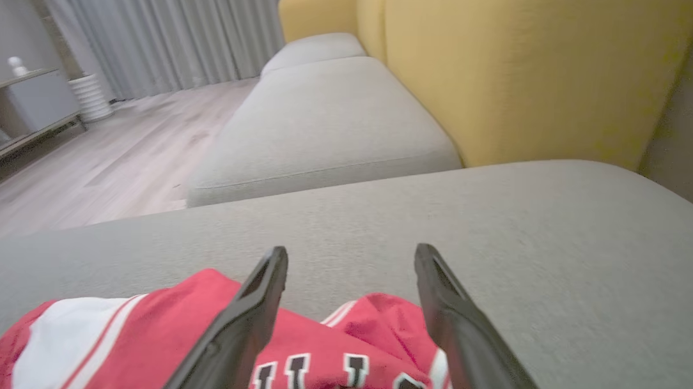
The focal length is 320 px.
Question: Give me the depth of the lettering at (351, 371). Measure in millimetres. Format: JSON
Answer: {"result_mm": 157}

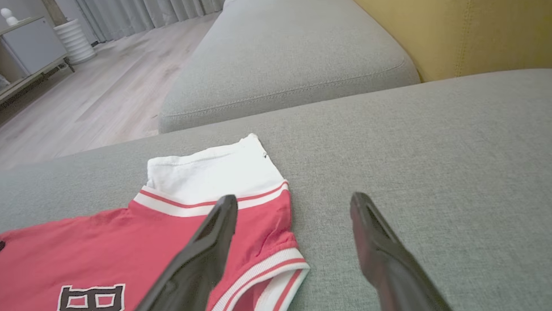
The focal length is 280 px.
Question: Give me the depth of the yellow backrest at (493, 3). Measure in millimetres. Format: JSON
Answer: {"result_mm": 412}

